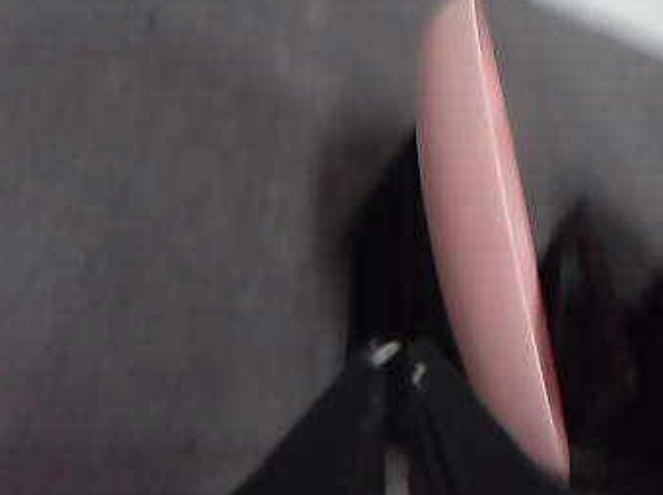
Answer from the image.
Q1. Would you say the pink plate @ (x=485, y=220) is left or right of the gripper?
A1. right

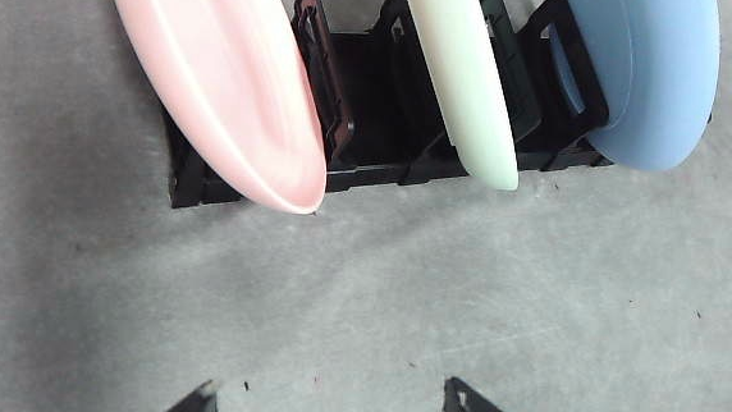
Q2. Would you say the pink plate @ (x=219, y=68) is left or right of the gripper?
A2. left

